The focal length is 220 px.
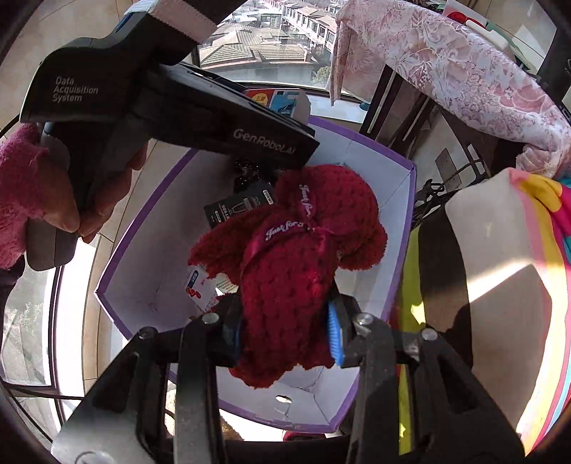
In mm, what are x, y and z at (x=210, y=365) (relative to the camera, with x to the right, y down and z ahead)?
(-25, 45, 61)

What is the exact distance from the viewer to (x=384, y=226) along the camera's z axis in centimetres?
26.1

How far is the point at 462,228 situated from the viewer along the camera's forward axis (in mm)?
93

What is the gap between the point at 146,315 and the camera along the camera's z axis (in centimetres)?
19.7

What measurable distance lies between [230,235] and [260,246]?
23 millimetres

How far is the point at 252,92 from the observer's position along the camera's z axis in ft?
0.495

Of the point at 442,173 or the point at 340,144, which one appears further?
the point at 442,173

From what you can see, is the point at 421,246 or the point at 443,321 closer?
the point at 443,321

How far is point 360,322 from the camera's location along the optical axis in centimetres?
7.8

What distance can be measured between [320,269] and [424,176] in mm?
888

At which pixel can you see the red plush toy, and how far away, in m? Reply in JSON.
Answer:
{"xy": [292, 264], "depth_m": 0.097}

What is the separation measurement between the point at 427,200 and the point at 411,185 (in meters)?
0.236

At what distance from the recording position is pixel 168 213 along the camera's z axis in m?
0.211

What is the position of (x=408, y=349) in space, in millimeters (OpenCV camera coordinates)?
(47, 46, 66)

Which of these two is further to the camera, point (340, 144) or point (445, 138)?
point (445, 138)

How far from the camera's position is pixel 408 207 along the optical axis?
201mm

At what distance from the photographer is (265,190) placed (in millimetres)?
241

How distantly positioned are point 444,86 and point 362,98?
2.245ft
